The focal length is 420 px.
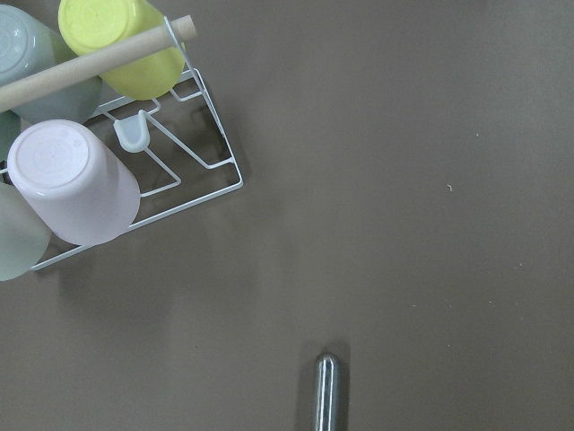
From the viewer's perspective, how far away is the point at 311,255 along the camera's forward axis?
412mm

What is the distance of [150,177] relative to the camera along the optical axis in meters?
0.423

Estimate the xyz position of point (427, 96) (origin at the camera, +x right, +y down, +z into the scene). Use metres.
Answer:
(0.146, -0.127, 0.436)

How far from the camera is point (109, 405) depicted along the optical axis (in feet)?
1.281

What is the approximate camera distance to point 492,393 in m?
0.392

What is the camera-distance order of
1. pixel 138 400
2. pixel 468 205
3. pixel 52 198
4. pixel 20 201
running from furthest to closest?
pixel 468 205, pixel 138 400, pixel 20 201, pixel 52 198

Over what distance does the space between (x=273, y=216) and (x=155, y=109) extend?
16.4cm

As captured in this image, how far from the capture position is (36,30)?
0.282 metres

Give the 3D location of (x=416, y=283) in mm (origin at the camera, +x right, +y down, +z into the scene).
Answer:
(126, 64, 407)

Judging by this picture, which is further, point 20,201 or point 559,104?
point 559,104

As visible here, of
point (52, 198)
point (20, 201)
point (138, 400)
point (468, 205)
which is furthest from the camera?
point (468, 205)

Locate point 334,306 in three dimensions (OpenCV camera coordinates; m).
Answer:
(0.045, 0.086, 0.404)

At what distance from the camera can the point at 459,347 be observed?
0.398m

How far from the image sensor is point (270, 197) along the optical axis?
421 millimetres

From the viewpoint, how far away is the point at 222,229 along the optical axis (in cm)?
41.6

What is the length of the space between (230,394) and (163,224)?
176 millimetres

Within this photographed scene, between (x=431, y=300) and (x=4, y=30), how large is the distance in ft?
1.336

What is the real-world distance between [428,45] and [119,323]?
42.5cm

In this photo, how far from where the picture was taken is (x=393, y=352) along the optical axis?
397 millimetres

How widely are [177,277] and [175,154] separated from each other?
0.408 ft

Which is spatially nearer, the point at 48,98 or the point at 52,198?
the point at 52,198

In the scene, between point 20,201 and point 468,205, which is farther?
point 468,205

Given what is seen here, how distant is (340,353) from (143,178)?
0.855 feet
